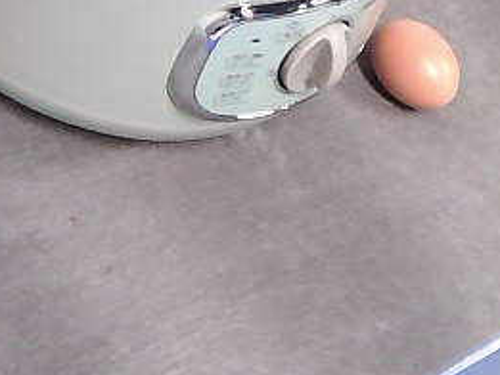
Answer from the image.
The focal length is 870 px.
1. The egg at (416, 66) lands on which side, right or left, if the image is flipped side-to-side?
left
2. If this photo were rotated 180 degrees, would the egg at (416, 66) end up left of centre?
yes
